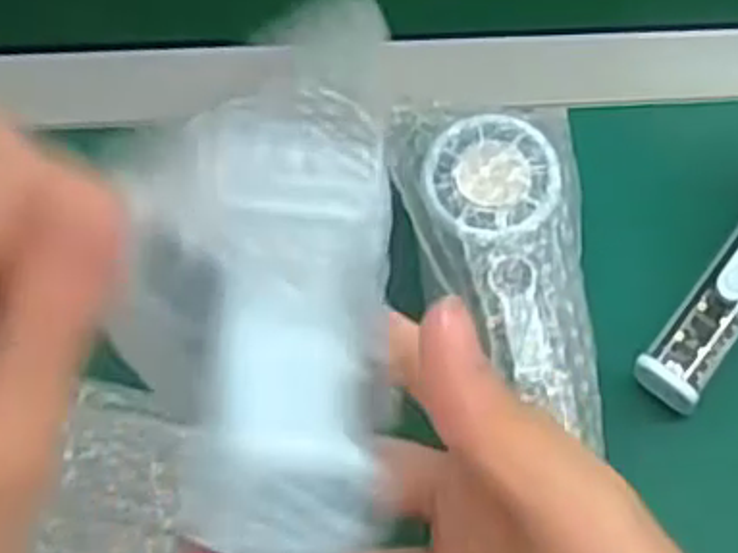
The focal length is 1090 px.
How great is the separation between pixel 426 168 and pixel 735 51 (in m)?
0.19

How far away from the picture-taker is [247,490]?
252 millimetres

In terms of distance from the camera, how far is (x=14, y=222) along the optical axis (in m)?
0.25

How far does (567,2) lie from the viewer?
633 mm

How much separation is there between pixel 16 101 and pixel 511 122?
9.52 inches

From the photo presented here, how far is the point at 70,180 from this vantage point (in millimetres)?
256

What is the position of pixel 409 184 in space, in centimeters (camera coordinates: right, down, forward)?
(1.8, -3.8, 44.7)

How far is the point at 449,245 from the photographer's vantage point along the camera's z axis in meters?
0.43

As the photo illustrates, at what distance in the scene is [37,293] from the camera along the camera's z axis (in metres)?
0.25

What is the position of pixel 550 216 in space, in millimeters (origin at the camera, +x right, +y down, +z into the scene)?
(73, -24, 433)

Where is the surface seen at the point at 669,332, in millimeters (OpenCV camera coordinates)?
(124, 24, 439)

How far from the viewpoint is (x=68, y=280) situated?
0.26 meters

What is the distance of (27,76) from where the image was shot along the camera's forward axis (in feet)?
1.80

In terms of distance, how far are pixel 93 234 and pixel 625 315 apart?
30.7 centimetres

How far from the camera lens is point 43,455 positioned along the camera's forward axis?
10.24 inches
